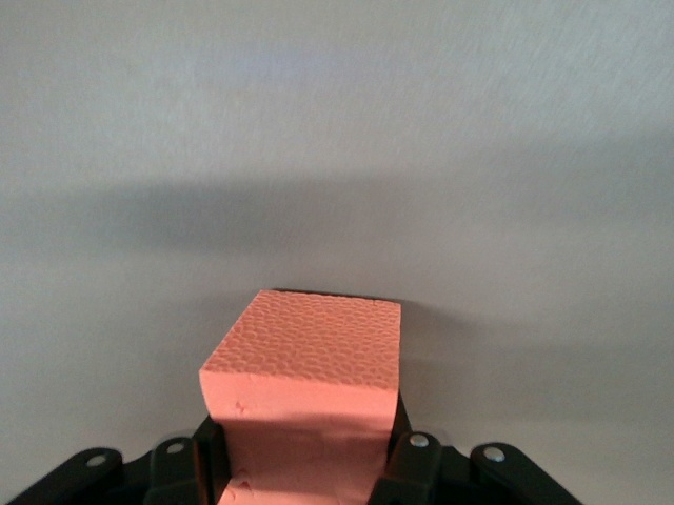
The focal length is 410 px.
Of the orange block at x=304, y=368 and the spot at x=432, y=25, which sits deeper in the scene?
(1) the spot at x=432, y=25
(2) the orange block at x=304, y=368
1
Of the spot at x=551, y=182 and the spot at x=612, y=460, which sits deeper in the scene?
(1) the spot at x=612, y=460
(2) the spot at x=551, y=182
1
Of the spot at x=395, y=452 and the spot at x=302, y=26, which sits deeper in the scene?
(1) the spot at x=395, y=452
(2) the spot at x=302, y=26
2
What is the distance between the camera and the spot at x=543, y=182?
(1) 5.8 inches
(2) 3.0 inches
1
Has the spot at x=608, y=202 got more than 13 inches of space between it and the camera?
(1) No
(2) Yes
1
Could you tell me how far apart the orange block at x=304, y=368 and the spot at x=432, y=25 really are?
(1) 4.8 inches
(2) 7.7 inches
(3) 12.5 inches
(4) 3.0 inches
1
